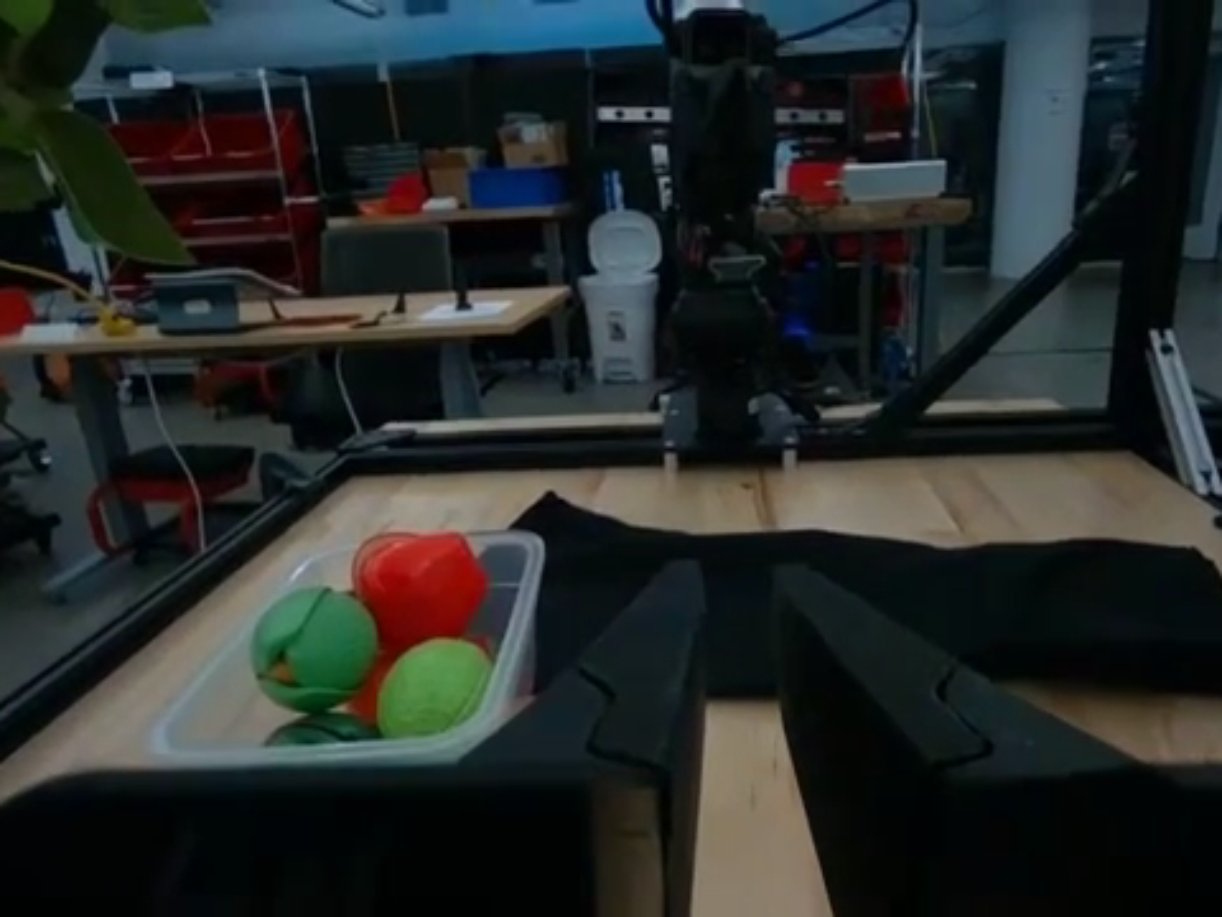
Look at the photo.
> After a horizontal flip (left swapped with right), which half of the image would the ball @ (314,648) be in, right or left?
Right.
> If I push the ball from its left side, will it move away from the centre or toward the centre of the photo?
Toward the centre.
